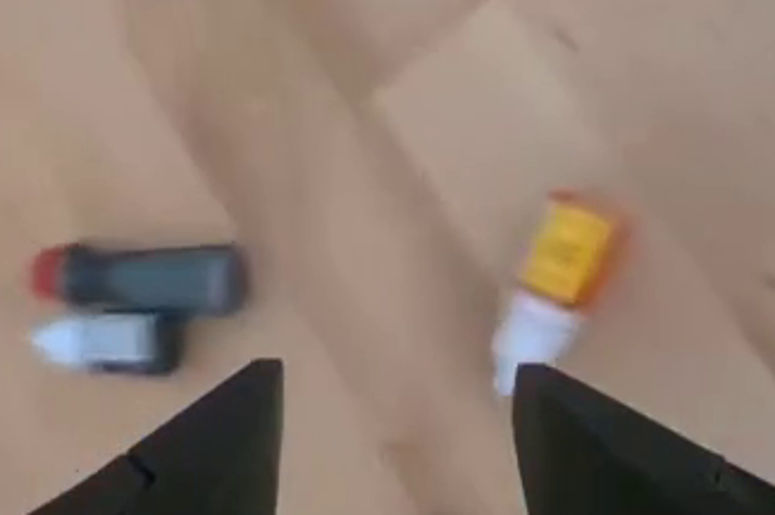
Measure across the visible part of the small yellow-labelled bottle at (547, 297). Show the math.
Real size ≈ 1.7 cm
Opposite edges: (519, 286), (587, 314)
Size in the image = sqrt((587 - 519)^2 + (314 - 286)^2) = 74 px
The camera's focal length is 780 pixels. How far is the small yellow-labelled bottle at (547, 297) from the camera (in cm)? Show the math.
Depth = focal length * real size / size in the image = 780 * 1.7 / 74 = 17.9 cm
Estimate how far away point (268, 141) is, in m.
0.213
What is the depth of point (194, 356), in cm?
22.8
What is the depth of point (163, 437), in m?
0.079
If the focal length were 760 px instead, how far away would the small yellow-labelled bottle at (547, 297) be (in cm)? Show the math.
Depth = focal length * real size / size in the image = 760 * 1.7 / 74 = 17.5 cm
